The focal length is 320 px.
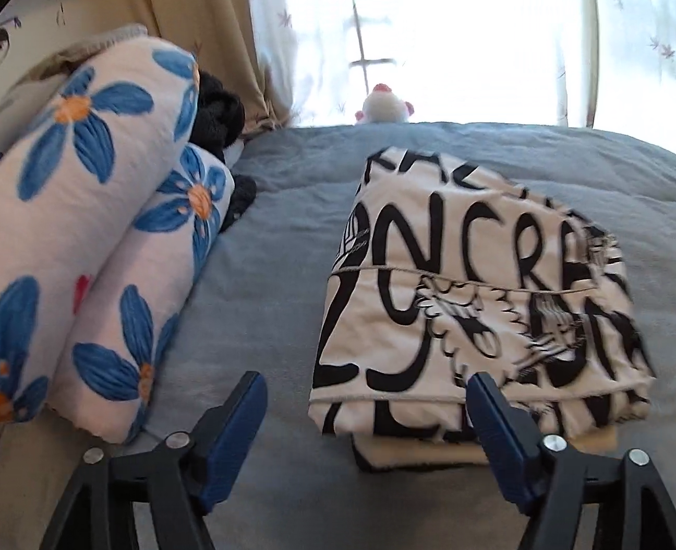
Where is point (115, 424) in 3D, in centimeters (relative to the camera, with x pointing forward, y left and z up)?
(28.9, 27.2, -17.0)

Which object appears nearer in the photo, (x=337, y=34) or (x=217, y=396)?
(x=217, y=396)

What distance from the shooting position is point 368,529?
234 mm

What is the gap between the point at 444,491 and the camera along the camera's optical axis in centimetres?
24.7

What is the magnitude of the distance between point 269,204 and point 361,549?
0.600 metres

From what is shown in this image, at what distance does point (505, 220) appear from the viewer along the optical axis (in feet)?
0.899

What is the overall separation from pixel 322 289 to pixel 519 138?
673mm

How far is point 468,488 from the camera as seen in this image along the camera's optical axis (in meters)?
0.242

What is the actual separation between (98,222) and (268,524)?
36.1 cm

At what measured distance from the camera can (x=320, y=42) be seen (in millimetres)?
774

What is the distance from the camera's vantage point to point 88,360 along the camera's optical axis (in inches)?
11.00

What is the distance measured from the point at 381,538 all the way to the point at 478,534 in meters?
0.092

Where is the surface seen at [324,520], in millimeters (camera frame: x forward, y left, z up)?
(247, 18, -235)

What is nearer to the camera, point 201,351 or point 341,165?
point 201,351

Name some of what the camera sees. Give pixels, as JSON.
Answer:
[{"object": "floral pillows", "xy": [77, 231]}]

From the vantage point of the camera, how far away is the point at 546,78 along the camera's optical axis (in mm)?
684

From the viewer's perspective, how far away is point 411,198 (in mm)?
291

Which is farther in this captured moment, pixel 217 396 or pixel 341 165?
pixel 341 165
